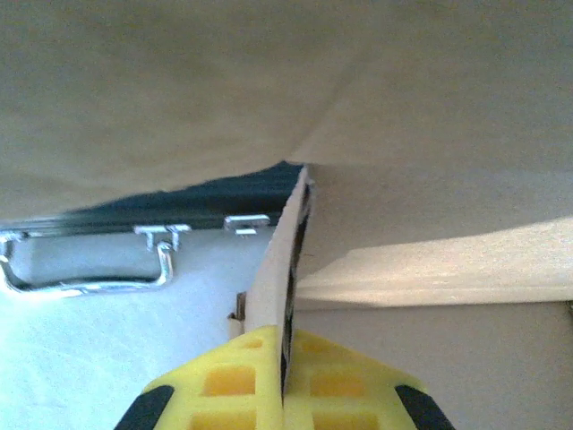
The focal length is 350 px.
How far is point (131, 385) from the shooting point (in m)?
0.221

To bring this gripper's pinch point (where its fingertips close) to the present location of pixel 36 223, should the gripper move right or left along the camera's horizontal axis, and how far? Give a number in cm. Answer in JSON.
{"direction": "left", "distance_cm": 13.1}

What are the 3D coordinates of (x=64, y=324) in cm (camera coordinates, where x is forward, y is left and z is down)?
(22.2, 13.8, 6.9)

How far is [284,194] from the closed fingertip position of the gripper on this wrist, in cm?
11.7

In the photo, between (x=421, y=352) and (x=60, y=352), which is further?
(x=421, y=352)

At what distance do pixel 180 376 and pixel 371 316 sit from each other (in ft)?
0.692

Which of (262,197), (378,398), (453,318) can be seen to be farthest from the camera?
(453,318)

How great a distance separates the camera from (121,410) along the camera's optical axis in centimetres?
21.7

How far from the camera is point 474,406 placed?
0.821 feet

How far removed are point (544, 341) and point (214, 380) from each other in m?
0.311

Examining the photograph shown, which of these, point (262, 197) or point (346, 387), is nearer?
point (346, 387)

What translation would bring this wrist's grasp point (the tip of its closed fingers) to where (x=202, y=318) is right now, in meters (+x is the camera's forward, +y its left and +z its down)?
(0.145, 0.054, 0.034)

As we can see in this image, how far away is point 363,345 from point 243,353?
0.196 metres

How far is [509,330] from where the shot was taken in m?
0.275

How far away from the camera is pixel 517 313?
0.916ft

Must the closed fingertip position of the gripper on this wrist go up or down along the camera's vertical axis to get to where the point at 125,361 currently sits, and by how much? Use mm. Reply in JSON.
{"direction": "down", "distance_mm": 58}

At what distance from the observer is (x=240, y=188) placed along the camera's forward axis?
19.6 cm

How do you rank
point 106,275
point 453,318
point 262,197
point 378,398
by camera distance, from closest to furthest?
1. point 378,398
2. point 262,197
3. point 106,275
4. point 453,318

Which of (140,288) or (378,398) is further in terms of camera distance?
(140,288)

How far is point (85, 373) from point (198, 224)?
0.386 feet

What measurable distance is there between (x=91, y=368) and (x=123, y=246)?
7.8 centimetres

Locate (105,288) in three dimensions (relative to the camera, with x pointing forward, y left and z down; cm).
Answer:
(22.4, 11.3, 4.6)

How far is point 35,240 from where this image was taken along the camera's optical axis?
0.228 metres

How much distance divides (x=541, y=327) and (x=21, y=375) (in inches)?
14.63

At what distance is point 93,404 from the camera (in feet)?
0.705

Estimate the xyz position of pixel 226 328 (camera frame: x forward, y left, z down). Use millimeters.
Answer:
(239, 38, 76)

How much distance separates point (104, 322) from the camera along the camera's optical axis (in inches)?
8.91
